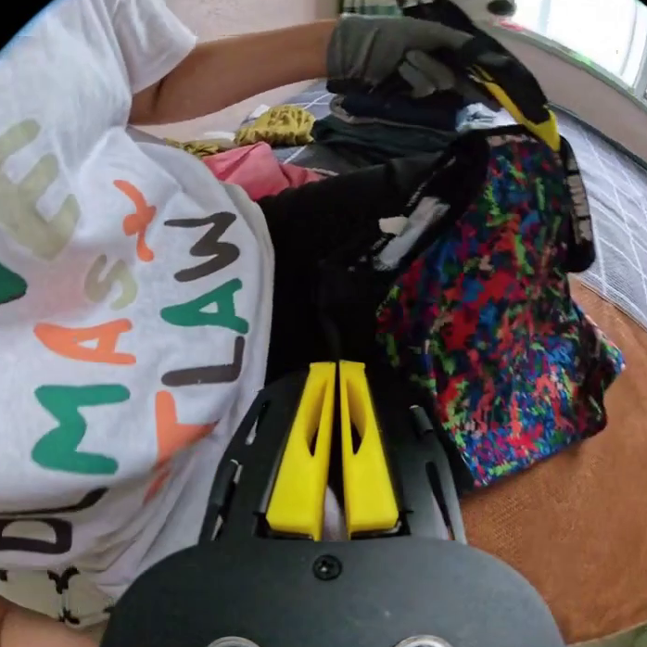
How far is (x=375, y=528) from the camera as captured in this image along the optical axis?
0.169 ft

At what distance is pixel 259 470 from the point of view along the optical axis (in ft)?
0.219

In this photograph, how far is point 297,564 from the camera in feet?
0.124

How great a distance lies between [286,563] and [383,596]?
0.069 feet

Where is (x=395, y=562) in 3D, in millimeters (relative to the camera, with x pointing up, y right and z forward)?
(-47, 14, 37)

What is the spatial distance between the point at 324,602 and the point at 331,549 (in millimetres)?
12

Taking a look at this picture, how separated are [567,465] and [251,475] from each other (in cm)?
49.9

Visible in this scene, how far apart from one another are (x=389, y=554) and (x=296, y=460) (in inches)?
1.52

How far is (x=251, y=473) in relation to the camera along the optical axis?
2.59 inches

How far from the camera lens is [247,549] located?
1.62 inches

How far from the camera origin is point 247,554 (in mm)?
40

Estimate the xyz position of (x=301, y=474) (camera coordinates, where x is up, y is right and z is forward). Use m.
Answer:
(-0.042, -0.007, 0.065)

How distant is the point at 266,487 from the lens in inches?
2.43

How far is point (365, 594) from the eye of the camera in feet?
0.103

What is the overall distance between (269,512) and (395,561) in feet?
0.113

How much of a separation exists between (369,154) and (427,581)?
755mm

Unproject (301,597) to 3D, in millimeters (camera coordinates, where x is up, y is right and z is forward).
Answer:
(-51, -6, 32)

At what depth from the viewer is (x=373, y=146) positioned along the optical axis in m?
0.580
